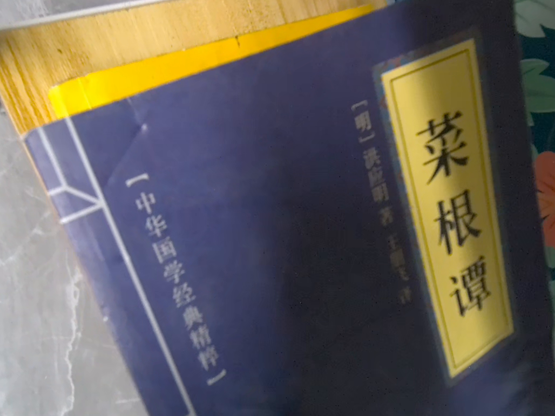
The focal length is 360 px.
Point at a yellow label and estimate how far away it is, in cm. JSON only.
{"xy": [447, 209], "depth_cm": 10.9}
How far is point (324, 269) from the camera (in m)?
0.09
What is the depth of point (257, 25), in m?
0.16
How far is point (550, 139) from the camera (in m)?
0.24
